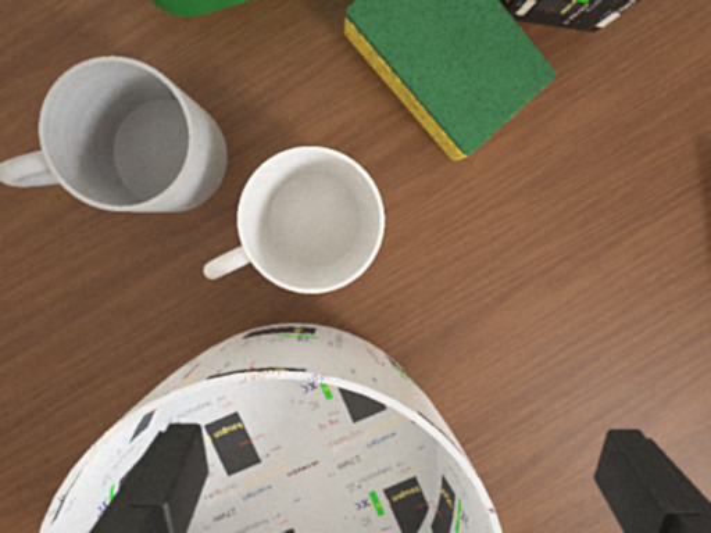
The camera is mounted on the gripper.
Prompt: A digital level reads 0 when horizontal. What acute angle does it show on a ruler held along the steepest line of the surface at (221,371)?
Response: Approximately 89 deg

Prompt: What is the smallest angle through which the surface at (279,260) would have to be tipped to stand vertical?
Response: Approximately 10 deg

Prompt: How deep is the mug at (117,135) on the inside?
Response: Approximately 7.2 centimeters

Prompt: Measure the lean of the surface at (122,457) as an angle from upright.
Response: Approximately 4 deg

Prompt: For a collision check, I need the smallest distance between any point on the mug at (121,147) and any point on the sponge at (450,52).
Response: Approximately 10.1 centimeters

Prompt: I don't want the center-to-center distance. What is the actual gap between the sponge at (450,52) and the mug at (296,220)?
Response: Approximately 5.7 centimeters

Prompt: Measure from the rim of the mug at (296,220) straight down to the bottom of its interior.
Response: Approximately 6.2 centimeters

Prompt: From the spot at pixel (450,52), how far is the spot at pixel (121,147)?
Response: Approximately 21.3 centimeters

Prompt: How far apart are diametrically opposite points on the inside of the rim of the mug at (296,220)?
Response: Approximately 7.4 centimeters

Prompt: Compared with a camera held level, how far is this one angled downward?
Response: Approximately 83 deg

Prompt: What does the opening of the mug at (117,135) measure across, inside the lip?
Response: Approximately 7.0 centimeters

